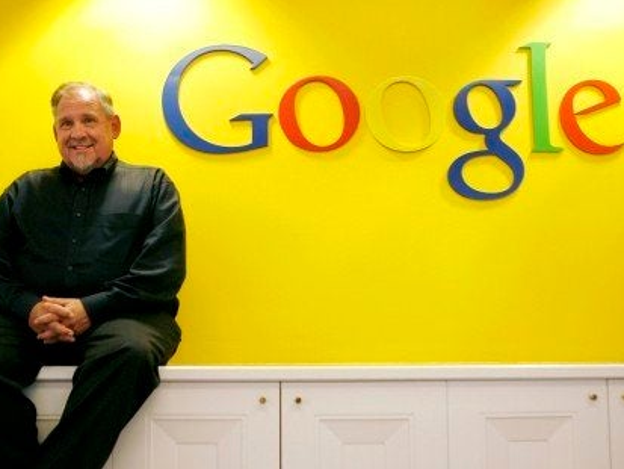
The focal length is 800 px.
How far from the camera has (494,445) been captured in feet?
7.81

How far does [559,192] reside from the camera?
3.25 metres

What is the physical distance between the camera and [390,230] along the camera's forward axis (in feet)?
10.6

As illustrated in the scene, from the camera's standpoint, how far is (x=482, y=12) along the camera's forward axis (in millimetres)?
3317

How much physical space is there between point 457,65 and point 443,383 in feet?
4.79

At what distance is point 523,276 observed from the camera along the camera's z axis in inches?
127

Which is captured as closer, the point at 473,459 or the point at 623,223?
the point at 473,459

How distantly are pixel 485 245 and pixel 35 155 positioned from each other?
1.85 meters

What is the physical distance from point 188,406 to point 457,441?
0.80 m

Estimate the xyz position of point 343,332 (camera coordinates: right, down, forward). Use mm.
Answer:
(127, 389, 3192)

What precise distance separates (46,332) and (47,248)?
0.33 metres

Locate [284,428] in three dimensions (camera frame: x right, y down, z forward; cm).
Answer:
(-8, 58, 237)

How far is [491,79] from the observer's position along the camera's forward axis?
328 cm

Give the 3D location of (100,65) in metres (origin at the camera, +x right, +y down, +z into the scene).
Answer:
(-0.87, -0.69, 3.27)

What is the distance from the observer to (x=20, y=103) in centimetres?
325

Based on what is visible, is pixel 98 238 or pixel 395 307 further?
pixel 395 307

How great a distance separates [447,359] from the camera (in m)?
3.17

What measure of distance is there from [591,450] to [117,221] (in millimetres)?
1654

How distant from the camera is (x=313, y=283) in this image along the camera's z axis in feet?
10.5

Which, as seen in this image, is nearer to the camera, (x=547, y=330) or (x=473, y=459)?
(x=473, y=459)

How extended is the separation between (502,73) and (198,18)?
1.27 m
